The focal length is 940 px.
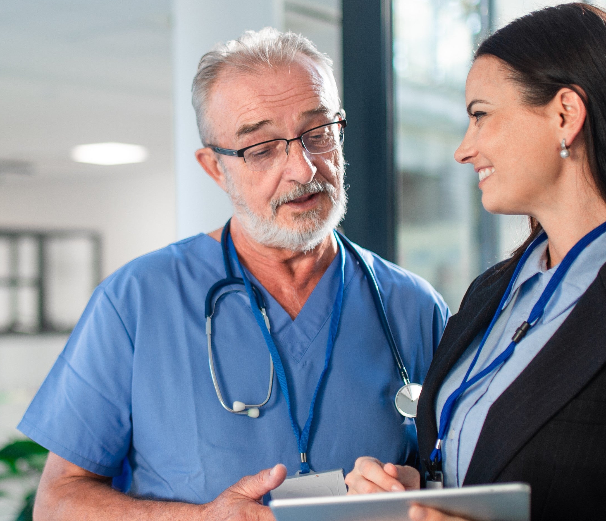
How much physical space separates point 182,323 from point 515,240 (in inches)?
21.2

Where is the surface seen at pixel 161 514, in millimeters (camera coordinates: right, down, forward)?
(-201, 361, 1325)

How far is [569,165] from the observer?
1189 millimetres

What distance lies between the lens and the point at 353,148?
2.43m

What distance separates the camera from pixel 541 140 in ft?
3.87

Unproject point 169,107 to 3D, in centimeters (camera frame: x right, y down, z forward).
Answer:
(-104, -119, 735)

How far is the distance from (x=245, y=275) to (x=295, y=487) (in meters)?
0.37

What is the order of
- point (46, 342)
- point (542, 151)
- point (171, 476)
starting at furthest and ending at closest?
point (46, 342) > point (171, 476) > point (542, 151)

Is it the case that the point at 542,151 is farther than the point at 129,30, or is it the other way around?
the point at 129,30

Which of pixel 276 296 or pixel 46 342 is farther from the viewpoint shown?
pixel 46 342

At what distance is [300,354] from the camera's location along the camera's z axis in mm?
1495

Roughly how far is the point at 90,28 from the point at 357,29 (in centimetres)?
314

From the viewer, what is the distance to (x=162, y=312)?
1.50 m

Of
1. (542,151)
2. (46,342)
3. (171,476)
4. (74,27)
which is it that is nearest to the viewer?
(542,151)

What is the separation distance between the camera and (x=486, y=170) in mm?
1248

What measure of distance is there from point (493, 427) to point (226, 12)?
1587mm

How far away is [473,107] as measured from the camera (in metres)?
1.25

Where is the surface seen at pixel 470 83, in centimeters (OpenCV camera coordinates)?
(22, -23, 125)

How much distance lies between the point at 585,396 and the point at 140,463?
716 mm

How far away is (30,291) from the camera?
9734mm

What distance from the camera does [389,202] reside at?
7.89 ft

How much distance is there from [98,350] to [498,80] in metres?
0.73

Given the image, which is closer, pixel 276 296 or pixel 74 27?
pixel 276 296
